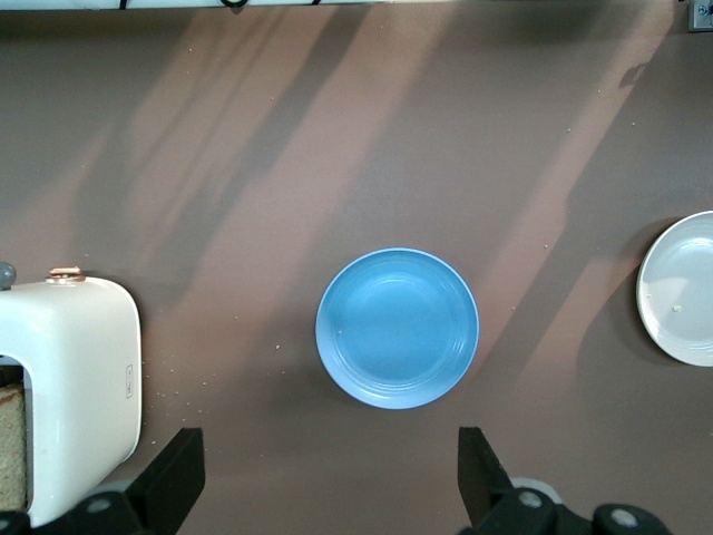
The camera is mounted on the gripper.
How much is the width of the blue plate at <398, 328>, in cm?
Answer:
19.9
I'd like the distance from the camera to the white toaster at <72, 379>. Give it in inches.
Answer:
15.5
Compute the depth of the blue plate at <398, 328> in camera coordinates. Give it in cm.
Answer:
54.5
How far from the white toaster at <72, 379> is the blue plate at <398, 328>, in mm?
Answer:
348
